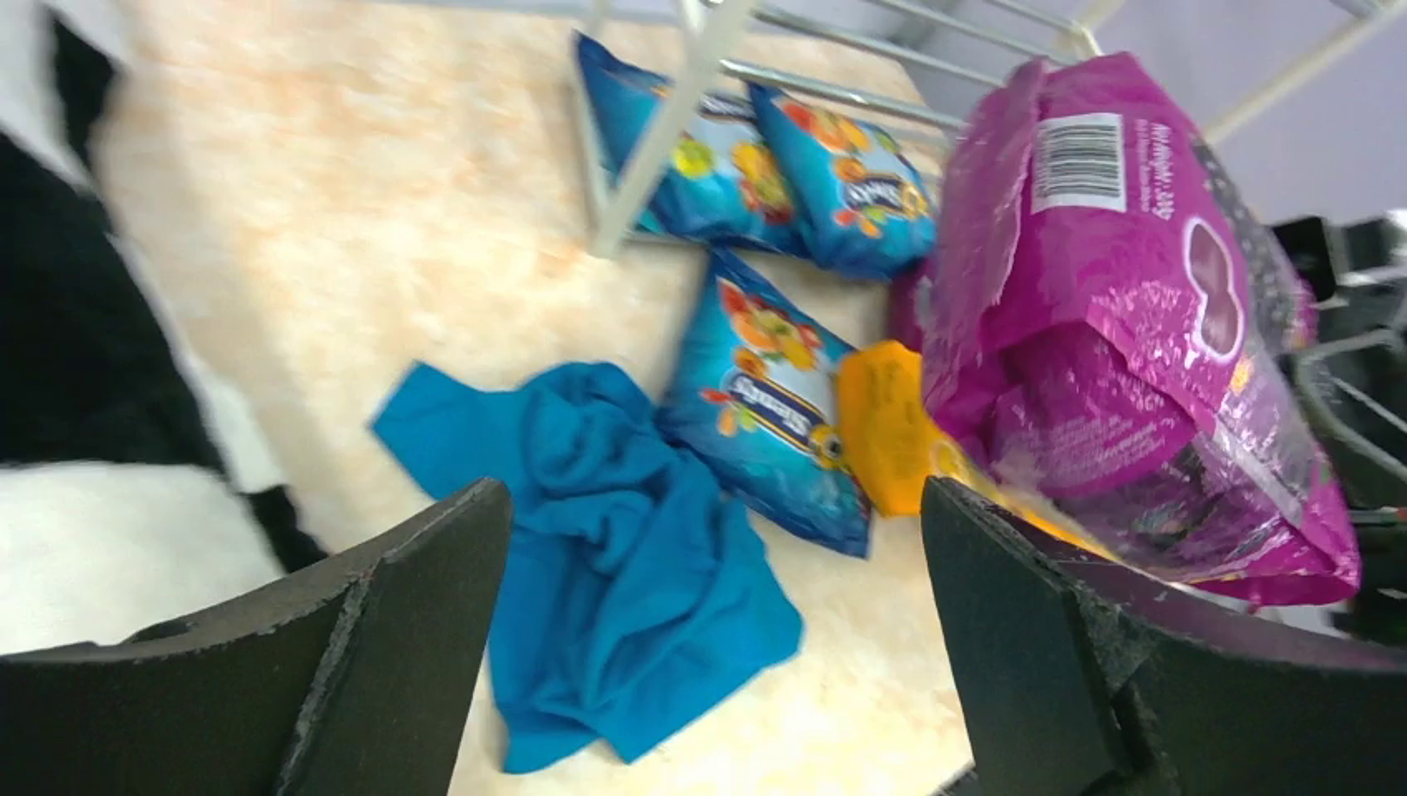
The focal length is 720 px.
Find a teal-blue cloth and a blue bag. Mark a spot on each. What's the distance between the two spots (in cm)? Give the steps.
Teal-blue cloth: at (647, 614), depth ≈ 38.7 cm
Blue bag: at (749, 398), depth ≈ 49.5 cm
Gap across the image ≈ 13.1 cm
Depth gap = 49.5 - 38.7 = 10.8 cm
Distance = √(gap across the image² + depth gap²) = √(13.1² + 10.8²) = 17.0 cm
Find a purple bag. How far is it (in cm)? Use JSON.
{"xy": [1105, 388], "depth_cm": 17.2}
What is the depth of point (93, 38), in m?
0.398
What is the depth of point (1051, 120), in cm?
20.6
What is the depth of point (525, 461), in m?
0.422
